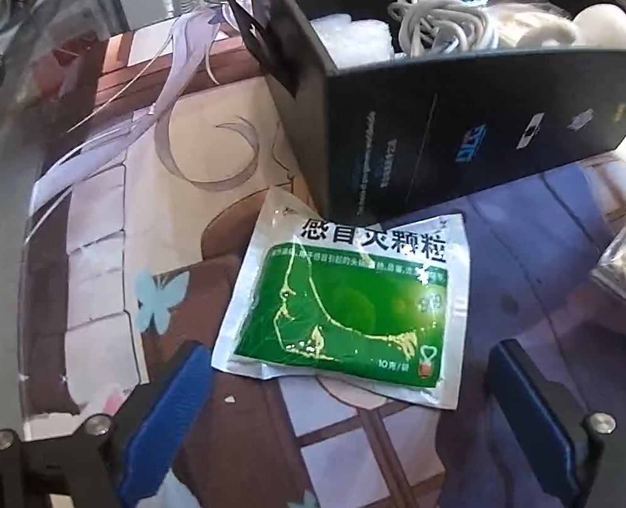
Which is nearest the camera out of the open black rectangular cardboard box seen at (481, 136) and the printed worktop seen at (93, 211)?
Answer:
The open black rectangular cardboard box is closest.
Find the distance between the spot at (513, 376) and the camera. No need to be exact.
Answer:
Around 93 millimetres.
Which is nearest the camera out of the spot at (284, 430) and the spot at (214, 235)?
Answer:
The spot at (284, 430), I think.
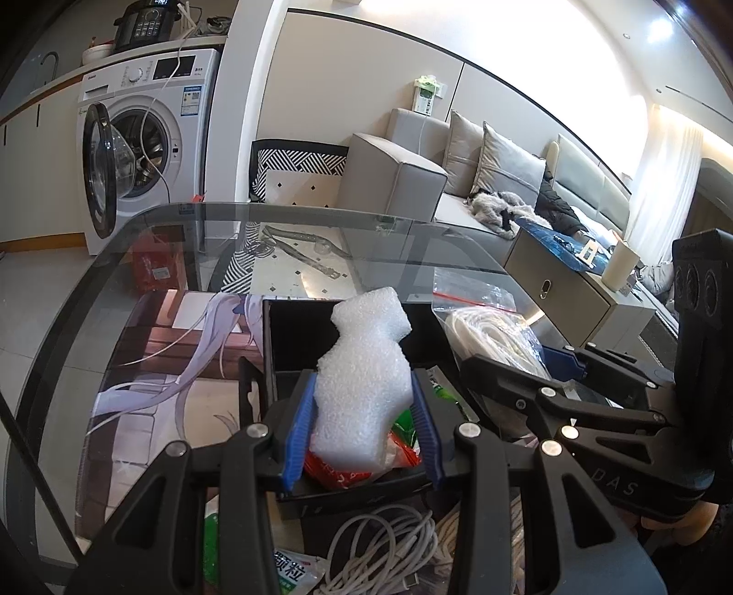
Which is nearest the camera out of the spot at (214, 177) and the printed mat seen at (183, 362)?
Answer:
The printed mat seen at (183, 362) is closest.
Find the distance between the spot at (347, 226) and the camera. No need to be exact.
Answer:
Around 512 millimetres.
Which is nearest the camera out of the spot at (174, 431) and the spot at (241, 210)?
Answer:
The spot at (174, 431), I think.
